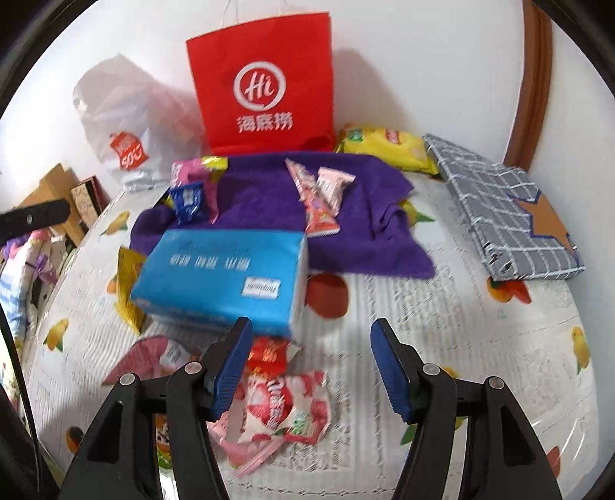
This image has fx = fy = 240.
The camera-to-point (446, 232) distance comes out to 27.1 cm.
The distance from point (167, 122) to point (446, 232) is 48.5 cm.
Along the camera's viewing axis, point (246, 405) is 13.7 cm out.
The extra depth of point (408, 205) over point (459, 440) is 18.5 cm.
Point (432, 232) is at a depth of 27.4 cm.
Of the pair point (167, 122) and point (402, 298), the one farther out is point (167, 122).
